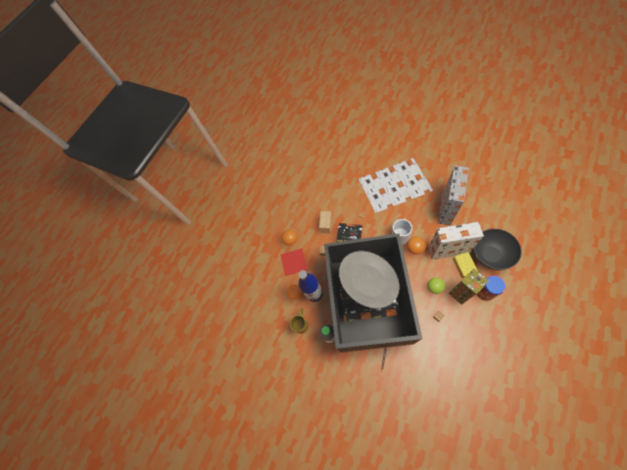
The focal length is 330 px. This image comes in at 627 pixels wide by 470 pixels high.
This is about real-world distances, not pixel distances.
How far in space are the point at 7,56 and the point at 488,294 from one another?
1.929 metres

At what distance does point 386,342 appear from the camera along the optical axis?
44.63 inches

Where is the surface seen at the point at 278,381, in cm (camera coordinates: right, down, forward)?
(-14.2, 59.9, 133.9)

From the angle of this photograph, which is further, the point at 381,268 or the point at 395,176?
the point at 395,176

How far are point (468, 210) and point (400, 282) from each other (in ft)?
1.637

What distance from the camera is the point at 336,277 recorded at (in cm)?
147.4

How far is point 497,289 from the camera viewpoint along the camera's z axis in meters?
1.242

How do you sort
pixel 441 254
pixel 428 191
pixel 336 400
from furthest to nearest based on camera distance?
pixel 428 191, pixel 441 254, pixel 336 400

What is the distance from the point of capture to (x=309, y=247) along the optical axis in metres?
1.554

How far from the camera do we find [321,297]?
4.760ft

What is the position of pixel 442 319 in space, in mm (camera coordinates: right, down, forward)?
(529, 348, 1343)

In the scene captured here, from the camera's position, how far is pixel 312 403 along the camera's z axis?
128.9 centimetres

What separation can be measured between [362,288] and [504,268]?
59.1 centimetres

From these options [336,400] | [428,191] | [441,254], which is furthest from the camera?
[428,191]

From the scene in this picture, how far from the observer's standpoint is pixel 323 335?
125.4 cm

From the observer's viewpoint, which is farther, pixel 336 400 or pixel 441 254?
pixel 441 254

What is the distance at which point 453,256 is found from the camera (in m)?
1.430

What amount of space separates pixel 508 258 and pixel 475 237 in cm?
26.1

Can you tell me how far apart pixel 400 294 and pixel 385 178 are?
1.926 ft

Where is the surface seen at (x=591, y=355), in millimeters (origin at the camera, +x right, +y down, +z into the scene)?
(1035, 451, 1219)

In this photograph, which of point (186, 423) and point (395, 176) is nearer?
point (186, 423)

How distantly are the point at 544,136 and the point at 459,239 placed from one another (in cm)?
83.9

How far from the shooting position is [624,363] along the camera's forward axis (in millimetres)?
1195
